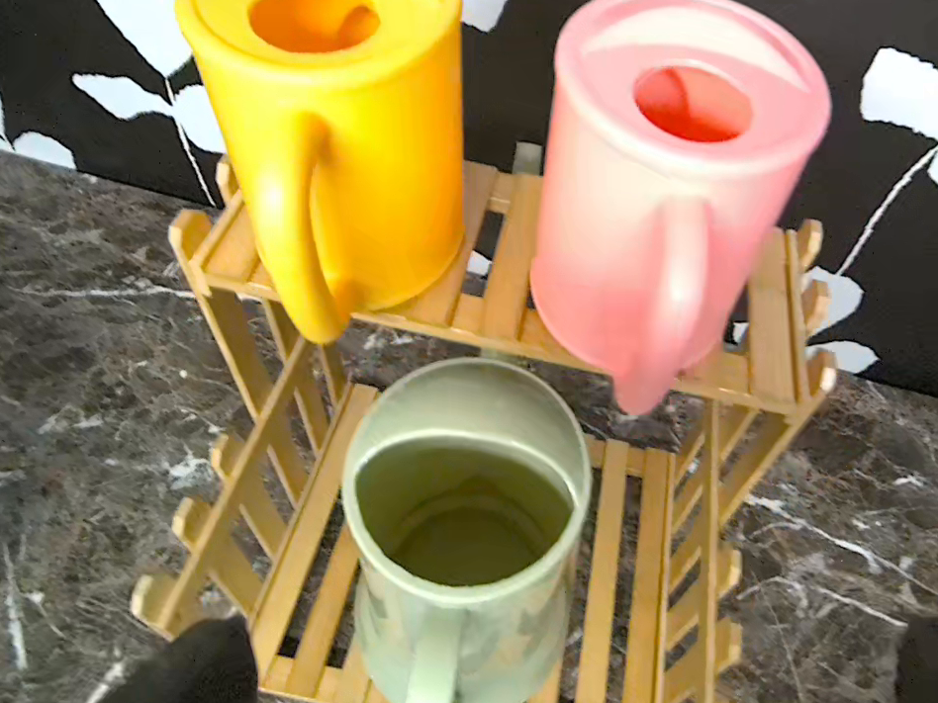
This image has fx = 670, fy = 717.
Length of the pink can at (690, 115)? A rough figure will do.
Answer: Roughly 14 centimetres at its longest.
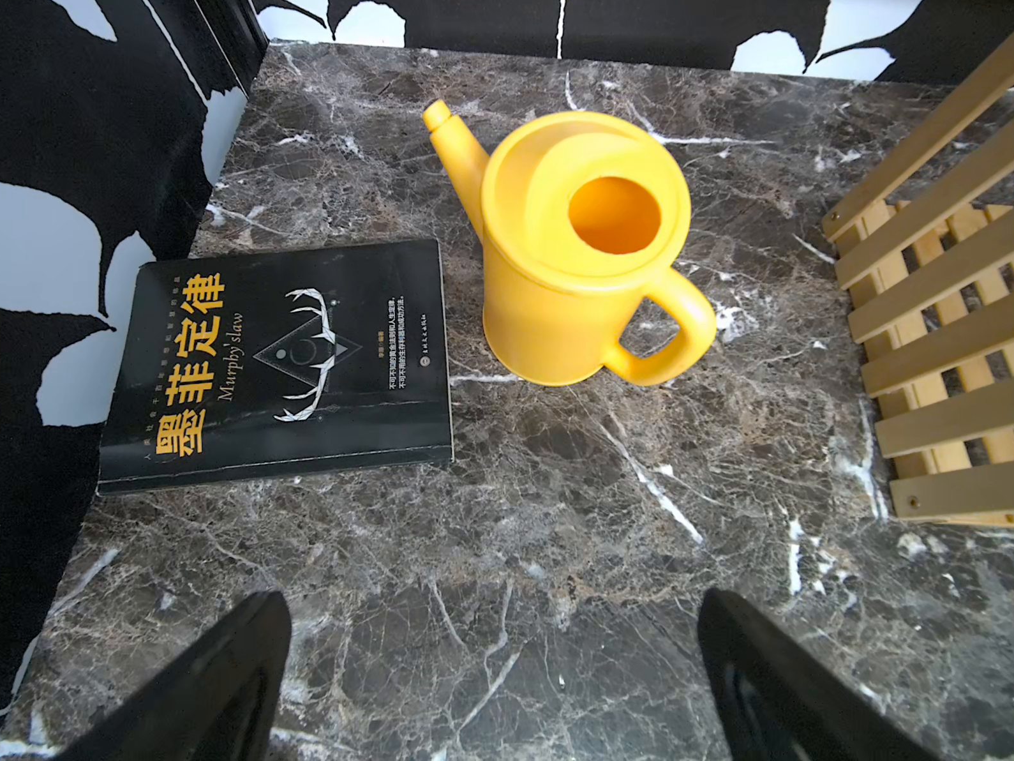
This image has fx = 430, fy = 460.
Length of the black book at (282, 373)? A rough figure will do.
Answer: Roughly 21 centimetres at its longest.
